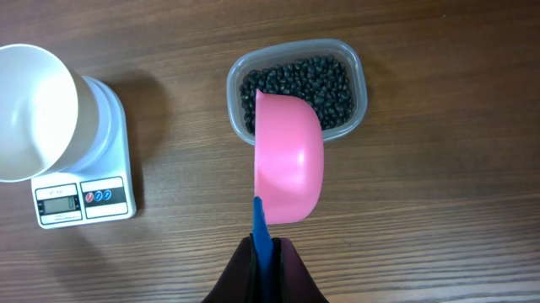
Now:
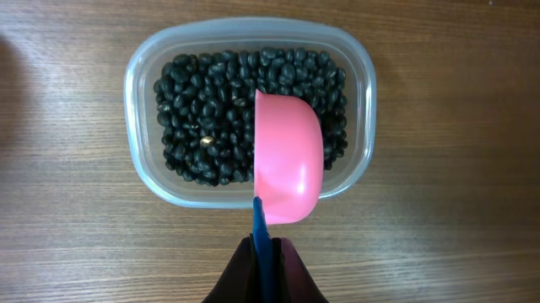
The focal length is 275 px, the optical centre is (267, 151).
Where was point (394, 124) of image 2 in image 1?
[394, 102]
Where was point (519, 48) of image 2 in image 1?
[475, 39]
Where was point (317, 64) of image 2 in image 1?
[327, 62]
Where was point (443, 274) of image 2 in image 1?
[470, 218]
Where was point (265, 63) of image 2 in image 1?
[297, 67]
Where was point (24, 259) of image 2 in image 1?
[161, 214]
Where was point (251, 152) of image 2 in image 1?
hidden
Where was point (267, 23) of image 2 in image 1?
[295, 43]
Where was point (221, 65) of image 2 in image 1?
[274, 72]
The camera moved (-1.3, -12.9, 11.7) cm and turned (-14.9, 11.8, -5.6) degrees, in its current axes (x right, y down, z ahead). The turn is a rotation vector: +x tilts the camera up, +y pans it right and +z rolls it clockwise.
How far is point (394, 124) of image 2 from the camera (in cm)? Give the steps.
Same point in image 1: (394, 102)
Lens distortion: small
Without the rotation = (394, 102) rotated by (14.9, -11.8, 5.6) degrees = (345, 40)
Parallax in y = 40 - 124 = -84 px
Pixels from centre = 40 - 151 = -111 px
Depth = (focal length · move down - pixels from centre · move ahead) / parallax = (275 · (-12.9) - (-111) · 11.7) / (-84) = (-3547.5 - (-1298.7)) / (-84) = -2248.8 / (-84) = 26.8 cm
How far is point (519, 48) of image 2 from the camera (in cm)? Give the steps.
Same point in image 1: (475, 39)
Lens distortion: small
Without the rotation = (475, 39) rotated by (14.9, -11.8, 5.6) degrees = (430, -14)
Parallax in x = 430 - 519 = -89 px
Pixels from centre = 430 - 267 = 163 px
Depth = (focal length · move right - pixels from centre · move ahead) / parallax = (275 · (-1.3) - 163 · 11.7) / (-89) = (-357.5 - 1907.1) / (-89) = -2264.6 / (-89) = 25.4 cm
